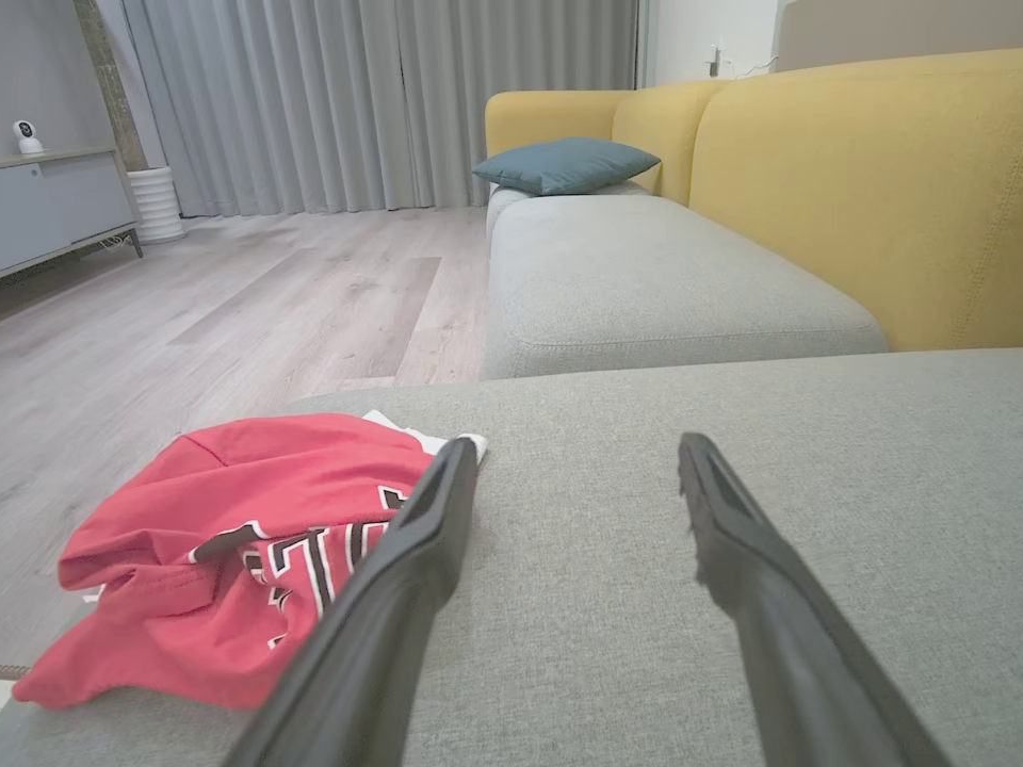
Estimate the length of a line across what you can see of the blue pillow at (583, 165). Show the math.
Physical span ≈ 63.6 cm
Opposite edges: (474, 169), (656, 163)
Span in pixels = √((656 - 474)² + (169 - 163)²) = 182 px
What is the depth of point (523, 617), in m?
0.256
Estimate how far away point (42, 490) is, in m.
0.935
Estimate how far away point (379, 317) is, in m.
1.699
